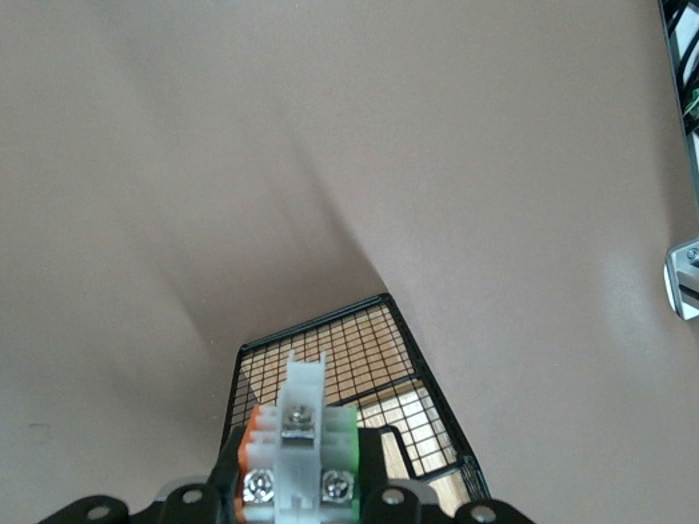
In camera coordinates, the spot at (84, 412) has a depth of 50.3 cm.
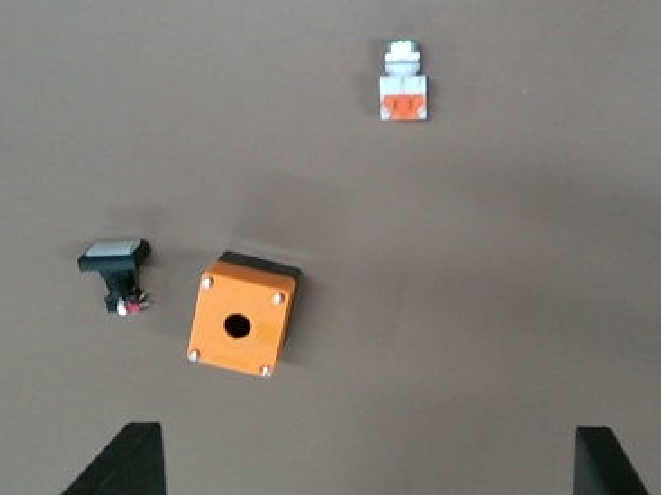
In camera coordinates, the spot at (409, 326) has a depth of 62.9 cm.
